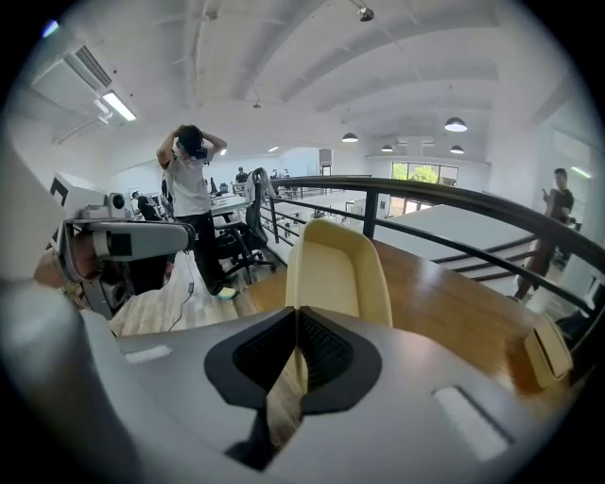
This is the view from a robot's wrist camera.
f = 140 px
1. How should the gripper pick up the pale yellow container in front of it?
Grip it gently by its rim or one thin wall so it doesn't get squashed or tipped over.
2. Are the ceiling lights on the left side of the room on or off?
They are on, glowing bright white.
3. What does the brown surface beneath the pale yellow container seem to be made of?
It seems to be made of wood, or something with a wood-look finish.
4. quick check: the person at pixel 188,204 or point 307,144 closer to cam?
person at pixel 188,204
